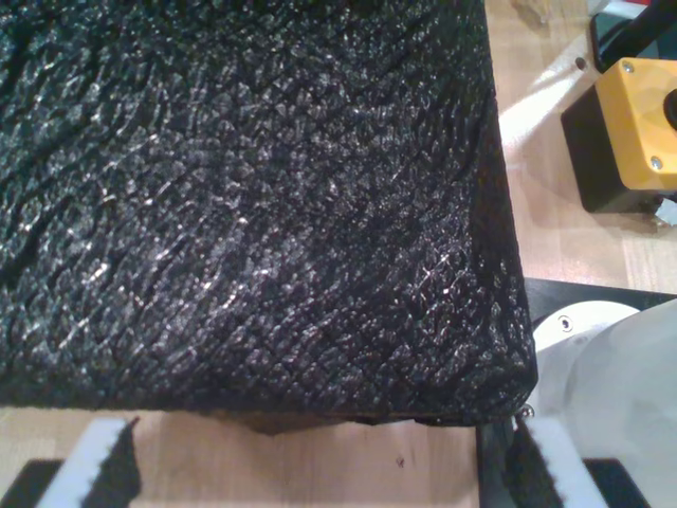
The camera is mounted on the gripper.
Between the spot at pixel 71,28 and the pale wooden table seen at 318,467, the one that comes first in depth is the spot at pixel 71,28.
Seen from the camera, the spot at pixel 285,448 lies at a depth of 12 in.
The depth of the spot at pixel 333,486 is 12 in.
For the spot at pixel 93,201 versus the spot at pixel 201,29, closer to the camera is the spot at pixel 93,201.
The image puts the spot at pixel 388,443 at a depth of 12 in.
